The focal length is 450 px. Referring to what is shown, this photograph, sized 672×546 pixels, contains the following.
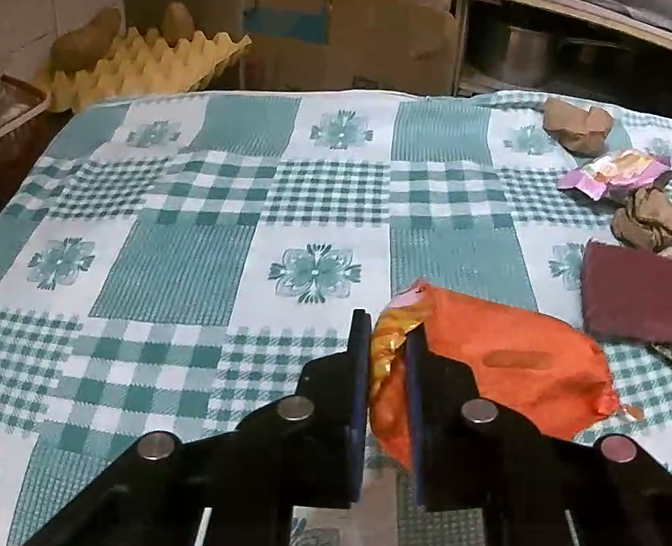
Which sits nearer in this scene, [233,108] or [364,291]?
[364,291]

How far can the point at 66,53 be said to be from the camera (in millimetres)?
521

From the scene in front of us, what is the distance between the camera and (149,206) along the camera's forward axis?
27.8 cm

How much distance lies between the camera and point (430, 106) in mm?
358

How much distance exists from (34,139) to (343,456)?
48.4 centimetres

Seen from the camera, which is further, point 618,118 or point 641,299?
point 618,118

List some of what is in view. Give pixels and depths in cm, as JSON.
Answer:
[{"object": "checked tablecloth", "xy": [212, 246], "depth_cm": 25.5}, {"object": "orange snack bag", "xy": [503, 369], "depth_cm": 12.6}]

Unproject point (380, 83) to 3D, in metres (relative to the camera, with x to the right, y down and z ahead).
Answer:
(0.065, -0.295, 0.656)

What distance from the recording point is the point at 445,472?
0.07 m

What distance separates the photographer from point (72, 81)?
535 mm

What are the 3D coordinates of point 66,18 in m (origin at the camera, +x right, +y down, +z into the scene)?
(-0.469, -0.398, 0.563)

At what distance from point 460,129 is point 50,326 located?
32.9 centimetres

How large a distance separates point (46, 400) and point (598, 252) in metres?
0.29

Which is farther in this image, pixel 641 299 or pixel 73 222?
pixel 73 222

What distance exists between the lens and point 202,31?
671 millimetres

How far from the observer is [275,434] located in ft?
0.24

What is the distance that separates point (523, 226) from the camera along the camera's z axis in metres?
0.27

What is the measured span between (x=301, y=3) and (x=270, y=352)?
61.7 cm
